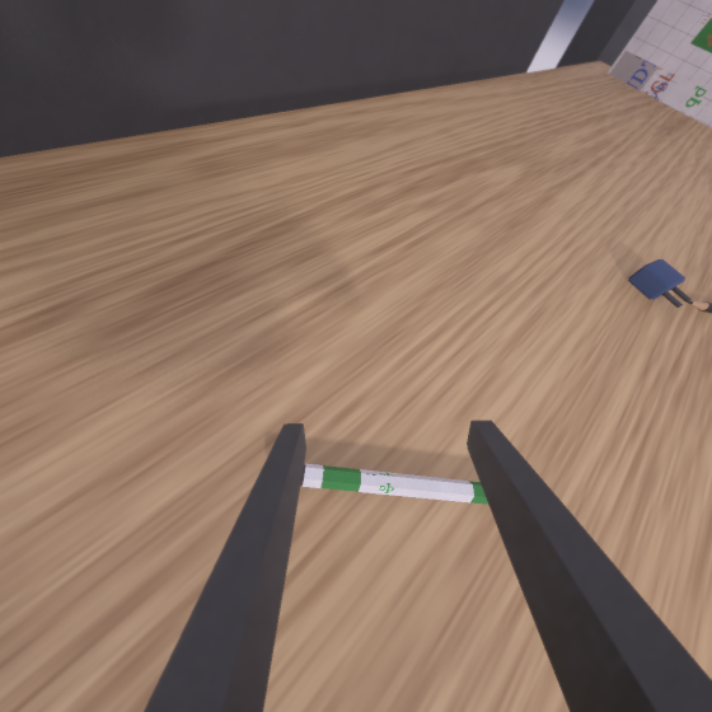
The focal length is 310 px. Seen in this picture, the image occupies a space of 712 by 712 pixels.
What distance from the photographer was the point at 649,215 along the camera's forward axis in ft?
1.271

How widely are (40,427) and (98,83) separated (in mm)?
417

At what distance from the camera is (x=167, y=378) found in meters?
0.159

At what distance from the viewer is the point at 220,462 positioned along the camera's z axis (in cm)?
14.5

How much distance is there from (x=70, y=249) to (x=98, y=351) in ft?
0.256

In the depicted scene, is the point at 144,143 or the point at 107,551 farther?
the point at 144,143

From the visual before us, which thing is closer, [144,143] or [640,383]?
[640,383]

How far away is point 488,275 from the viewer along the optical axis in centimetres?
25.8

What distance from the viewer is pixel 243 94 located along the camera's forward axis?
45.2cm

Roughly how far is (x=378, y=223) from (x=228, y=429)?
202 millimetres

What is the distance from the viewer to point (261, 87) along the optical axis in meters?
0.461

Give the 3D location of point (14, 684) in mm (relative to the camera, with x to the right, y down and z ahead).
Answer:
(-109, 105, 99)

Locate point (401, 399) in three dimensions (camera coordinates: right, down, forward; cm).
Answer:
(2.6, 2.6, 18.1)

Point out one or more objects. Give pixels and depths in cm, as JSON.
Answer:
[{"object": "charger", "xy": [659, 281], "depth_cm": 27.7}, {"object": "pencil", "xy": [392, 483], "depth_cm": 14.6}]

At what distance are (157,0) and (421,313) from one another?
446 mm

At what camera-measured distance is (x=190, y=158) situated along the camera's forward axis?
255mm

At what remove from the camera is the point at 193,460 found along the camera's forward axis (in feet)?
0.467

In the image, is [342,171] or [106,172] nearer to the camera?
[106,172]
